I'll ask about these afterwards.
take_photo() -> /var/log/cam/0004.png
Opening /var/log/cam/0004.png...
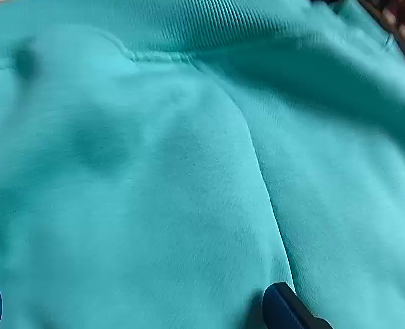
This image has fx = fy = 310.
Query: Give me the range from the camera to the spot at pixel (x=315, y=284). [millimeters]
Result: About 115mm.
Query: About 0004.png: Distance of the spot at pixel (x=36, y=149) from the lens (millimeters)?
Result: About 95mm.
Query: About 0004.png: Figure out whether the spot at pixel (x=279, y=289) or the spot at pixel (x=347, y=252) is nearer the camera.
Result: The spot at pixel (x=279, y=289).
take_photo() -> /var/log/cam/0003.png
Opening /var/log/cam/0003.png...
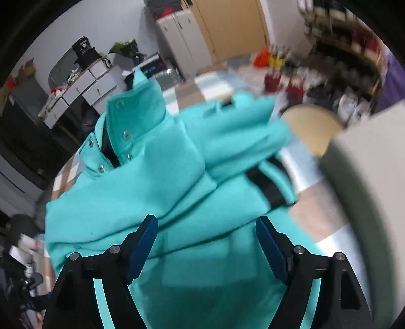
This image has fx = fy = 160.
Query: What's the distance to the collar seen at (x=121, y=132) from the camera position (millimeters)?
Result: About 201mm.
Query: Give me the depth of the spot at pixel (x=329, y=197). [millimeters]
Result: About 135mm.
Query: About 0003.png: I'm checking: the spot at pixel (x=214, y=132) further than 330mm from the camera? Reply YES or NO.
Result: NO.
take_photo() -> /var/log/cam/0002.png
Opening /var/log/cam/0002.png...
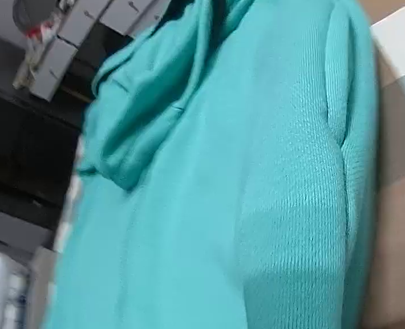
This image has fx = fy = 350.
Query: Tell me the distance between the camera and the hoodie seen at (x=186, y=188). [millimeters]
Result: About 251mm.
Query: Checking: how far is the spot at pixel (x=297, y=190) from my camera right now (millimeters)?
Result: About 110mm.
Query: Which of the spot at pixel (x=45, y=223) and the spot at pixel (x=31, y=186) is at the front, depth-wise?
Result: The spot at pixel (x=31, y=186).
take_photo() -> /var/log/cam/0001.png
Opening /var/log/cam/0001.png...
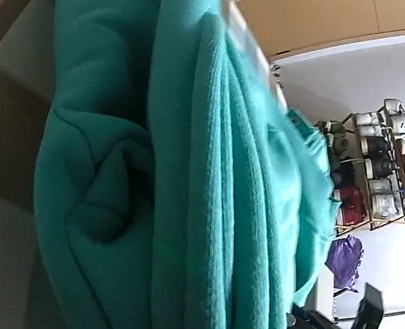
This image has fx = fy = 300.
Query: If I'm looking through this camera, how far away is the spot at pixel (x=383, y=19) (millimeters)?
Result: About 1724mm.
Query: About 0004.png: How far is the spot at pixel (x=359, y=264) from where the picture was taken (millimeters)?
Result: About 125mm.
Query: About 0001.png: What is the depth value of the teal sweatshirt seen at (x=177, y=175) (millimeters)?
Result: About 73mm.
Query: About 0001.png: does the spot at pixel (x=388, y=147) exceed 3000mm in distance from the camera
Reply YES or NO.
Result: NO.
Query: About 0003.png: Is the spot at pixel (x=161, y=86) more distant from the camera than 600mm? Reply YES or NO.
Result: YES.
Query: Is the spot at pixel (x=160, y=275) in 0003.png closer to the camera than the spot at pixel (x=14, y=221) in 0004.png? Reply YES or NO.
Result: NO.
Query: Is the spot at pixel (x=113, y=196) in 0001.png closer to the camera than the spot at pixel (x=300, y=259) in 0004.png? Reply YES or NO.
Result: YES.
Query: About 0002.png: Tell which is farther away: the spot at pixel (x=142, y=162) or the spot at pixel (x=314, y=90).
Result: The spot at pixel (x=142, y=162).
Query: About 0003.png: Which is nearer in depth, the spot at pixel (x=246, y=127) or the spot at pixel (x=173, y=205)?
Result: The spot at pixel (x=173, y=205).
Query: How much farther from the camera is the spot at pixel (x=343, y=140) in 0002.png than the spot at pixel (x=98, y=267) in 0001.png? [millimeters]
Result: 58mm.
